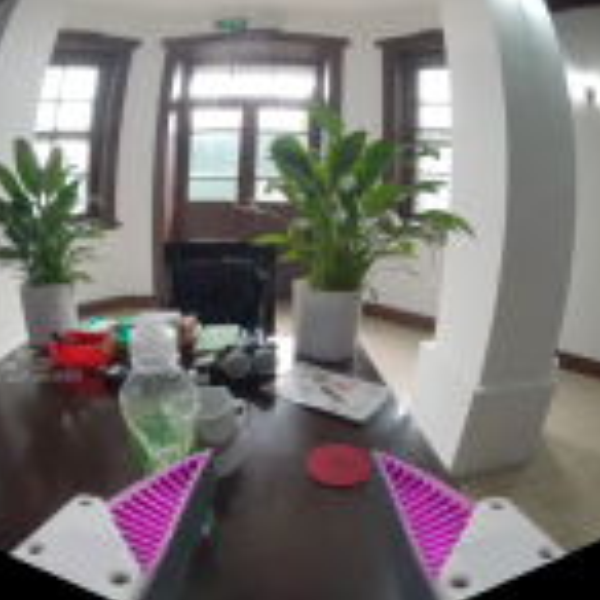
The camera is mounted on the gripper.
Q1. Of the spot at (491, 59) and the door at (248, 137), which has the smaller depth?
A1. the spot at (491, 59)

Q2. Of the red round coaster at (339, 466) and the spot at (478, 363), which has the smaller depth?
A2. the red round coaster at (339, 466)

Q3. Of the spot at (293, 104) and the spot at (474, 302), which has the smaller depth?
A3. the spot at (474, 302)

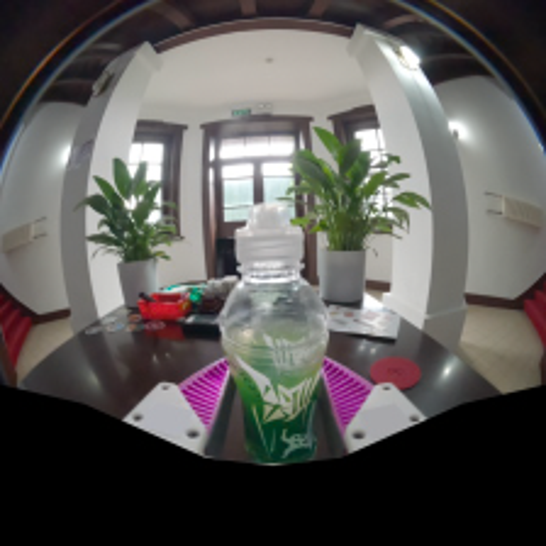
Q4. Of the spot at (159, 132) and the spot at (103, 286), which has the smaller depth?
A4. the spot at (103, 286)

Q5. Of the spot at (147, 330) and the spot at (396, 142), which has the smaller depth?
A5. the spot at (147, 330)

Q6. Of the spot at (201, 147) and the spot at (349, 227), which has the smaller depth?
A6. the spot at (349, 227)

